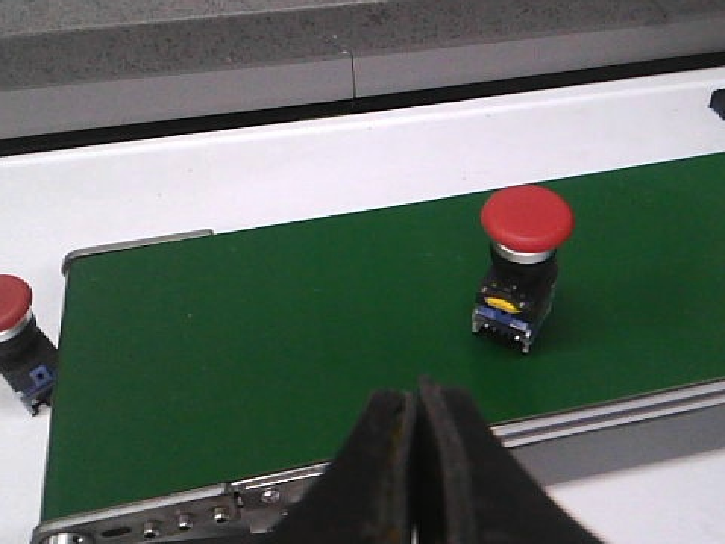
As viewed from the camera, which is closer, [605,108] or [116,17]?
[116,17]

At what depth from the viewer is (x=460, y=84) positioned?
0.598 m

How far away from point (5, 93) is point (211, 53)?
14.8cm

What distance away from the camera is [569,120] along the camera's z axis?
0.575 m

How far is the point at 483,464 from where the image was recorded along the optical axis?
89 mm

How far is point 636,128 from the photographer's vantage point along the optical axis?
0.565 metres

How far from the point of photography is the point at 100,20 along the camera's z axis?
0.520m

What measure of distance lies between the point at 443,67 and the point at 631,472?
342mm

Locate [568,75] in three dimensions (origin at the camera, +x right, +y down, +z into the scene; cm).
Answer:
(17.0, -16.3, 60.6)

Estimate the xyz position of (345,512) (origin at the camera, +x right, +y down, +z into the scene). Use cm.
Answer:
(-0.2, 2.5, 7.9)

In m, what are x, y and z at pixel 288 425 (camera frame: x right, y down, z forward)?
(-0.032, 0.068, 0.334)

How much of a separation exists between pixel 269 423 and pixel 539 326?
0.132 metres

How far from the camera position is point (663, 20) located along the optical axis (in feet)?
1.860

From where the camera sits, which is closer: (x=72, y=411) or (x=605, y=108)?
(x=72, y=411)

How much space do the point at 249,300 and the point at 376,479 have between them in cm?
30.3

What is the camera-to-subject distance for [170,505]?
314mm

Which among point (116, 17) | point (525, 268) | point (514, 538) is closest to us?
point (514, 538)

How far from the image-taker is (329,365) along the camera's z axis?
35.4 centimetres

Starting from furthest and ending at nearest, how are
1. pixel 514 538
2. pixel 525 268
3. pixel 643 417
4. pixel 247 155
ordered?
1. pixel 247 155
2. pixel 643 417
3. pixel 525 268
4. pixel 514 538

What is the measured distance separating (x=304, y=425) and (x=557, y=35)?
15.37 inches

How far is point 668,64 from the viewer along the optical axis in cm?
61.1

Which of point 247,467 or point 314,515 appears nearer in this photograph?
point 314,515

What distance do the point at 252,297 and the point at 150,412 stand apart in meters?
0.076
